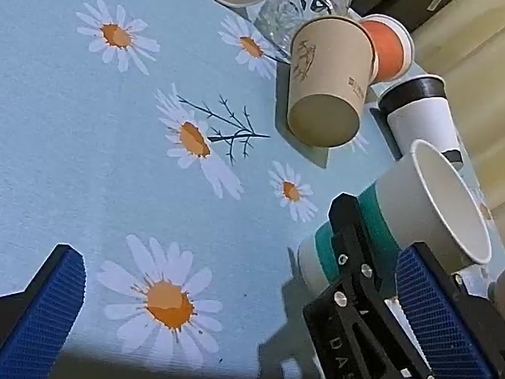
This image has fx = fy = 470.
How wide does the hand have to open to take the tan cup @ (332, 49)? [meters] Answer: 0.059 m
What's the camera's distance to the teal-banded paper cup @ (421, 200)? [meters] Answer: 0.201 m
depth from camera for the tan cup @ (332, 49)
[meters] Answer: 0.334 m
